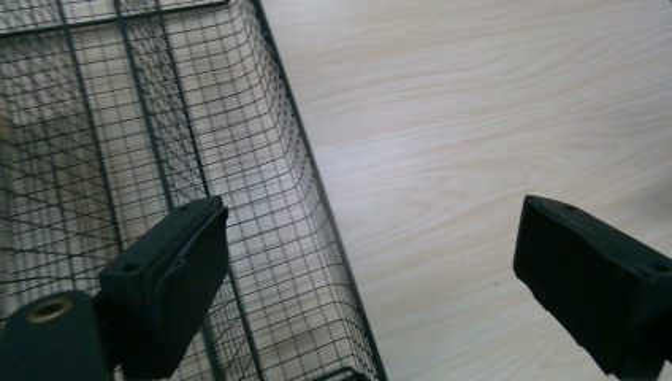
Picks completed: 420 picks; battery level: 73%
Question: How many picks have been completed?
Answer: 420 picks

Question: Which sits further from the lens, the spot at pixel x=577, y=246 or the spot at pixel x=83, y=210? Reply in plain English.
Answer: It's the spot at pixel x=83, y=210.

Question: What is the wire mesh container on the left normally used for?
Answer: It is normally used for holding and organizing small items.

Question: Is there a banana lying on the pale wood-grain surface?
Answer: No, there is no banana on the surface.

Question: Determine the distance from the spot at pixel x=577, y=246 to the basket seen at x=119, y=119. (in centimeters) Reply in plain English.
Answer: About 33.2 cm apart.

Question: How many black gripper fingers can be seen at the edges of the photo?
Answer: Two black gripper fingers can be seen.

